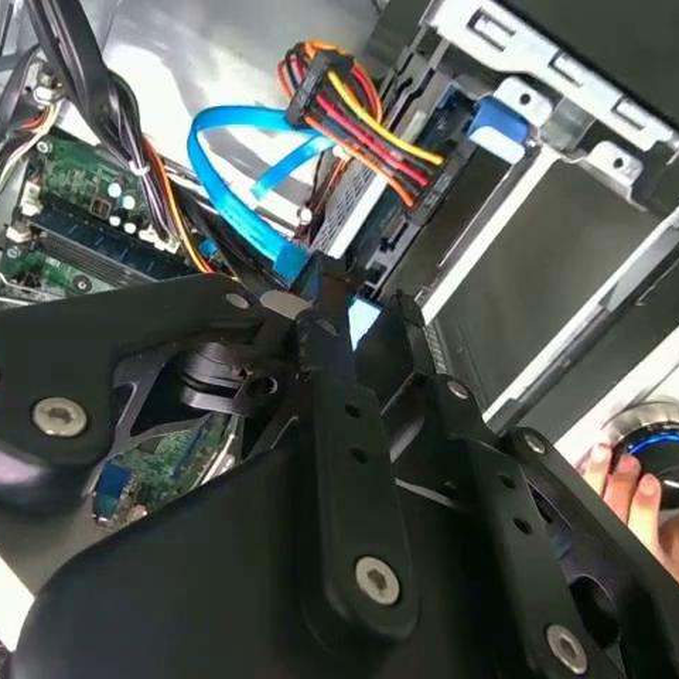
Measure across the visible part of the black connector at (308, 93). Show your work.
Actual span ≈ 2.4 cm
Edge pixels: (287, 120), (339, 54)
Apparent span = √((339 - 287)² + (120 - 54)²) = 84 px
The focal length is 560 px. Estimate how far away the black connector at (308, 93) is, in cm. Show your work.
Depth = focal length · actual span / apparent span = 560 · 2.4 / 84 = 16.0 cm
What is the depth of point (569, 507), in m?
0.105
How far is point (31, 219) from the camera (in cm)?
30.0
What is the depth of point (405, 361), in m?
0.130
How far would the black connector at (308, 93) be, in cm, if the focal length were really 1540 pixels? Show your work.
Depth = focal length · actual span / apparent span = 1540 · 2.4 / 84 = 44.0 cm
